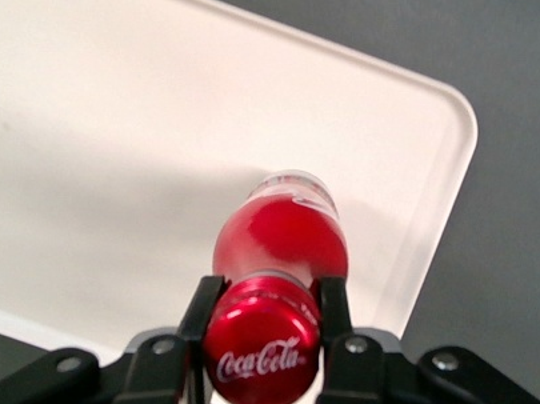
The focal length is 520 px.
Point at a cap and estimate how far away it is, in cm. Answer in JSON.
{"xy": [260, 342], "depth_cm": 11.4}
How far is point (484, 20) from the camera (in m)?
0.346
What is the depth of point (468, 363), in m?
0.099
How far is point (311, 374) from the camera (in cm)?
11.6
